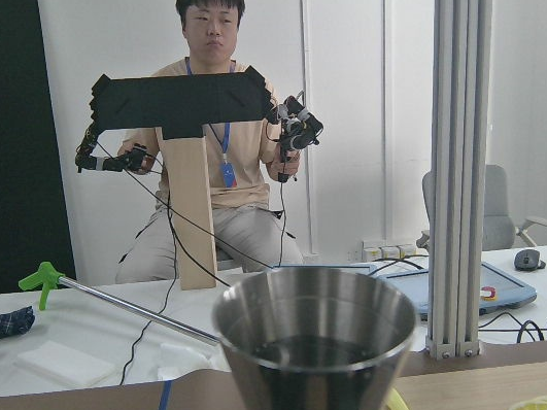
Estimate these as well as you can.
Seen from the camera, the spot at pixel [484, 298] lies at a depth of 101 cm.
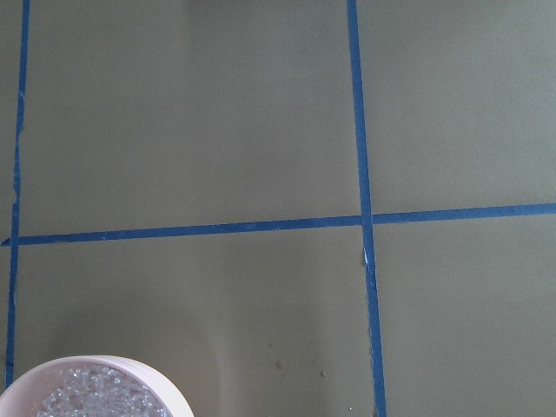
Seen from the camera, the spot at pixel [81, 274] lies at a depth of 45 cm.
